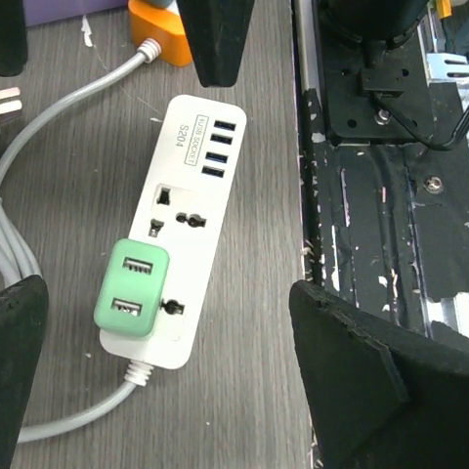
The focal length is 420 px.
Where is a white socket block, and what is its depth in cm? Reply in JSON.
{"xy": [185, 195], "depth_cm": 23.9}
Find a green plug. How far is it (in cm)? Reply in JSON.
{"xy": [127, 307], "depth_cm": 17.9}
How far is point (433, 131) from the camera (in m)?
0.274
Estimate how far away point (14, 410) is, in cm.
11.8
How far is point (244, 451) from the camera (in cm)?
23.0
